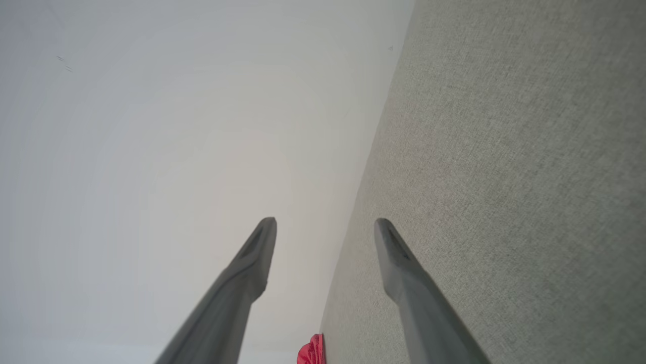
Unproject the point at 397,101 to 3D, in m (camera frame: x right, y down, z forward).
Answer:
(0.098, -0.102, 0.326)

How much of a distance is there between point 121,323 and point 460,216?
119.6cm

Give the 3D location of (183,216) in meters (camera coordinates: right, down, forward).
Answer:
(-0.386, 0.100, 0.693)

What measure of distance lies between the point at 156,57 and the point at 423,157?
1.868 ft

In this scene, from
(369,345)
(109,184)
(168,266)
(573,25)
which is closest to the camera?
(573,25)

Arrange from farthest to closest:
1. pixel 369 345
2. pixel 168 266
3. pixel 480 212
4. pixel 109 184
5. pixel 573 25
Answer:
pixel 168 266, pixel 109 184, pixel 369 345, pixel 480 212, pixel 573 25

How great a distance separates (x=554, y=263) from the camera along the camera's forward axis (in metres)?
0.120

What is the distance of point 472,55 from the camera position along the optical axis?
192mm

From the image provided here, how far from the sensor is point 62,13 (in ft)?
1.514

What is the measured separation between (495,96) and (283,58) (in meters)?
0.464

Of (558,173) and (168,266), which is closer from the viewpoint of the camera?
(558,173)

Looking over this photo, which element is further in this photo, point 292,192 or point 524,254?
point 292,192

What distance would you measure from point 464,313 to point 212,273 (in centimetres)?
79.7

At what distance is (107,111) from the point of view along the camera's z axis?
55.4 cm

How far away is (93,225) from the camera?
0.684m

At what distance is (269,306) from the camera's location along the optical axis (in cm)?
88.3

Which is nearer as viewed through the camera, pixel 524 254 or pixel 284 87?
pixel 524 254

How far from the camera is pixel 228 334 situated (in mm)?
68

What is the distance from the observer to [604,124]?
0.105m

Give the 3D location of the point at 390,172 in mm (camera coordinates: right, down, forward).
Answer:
(84, -9, 311)

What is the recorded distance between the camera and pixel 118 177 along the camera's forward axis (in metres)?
0.627

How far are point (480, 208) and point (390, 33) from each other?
484mm

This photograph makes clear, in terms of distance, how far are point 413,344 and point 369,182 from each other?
33.6cm
